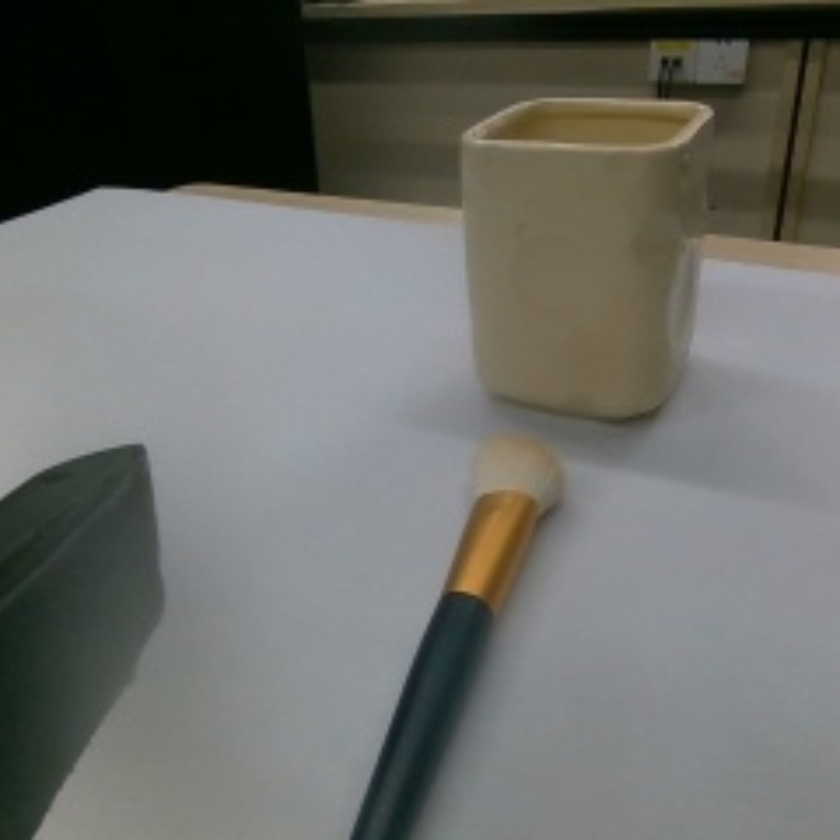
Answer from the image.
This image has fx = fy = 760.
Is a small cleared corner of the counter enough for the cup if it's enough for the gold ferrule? no
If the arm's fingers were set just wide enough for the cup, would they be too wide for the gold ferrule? yes
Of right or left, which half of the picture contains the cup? right
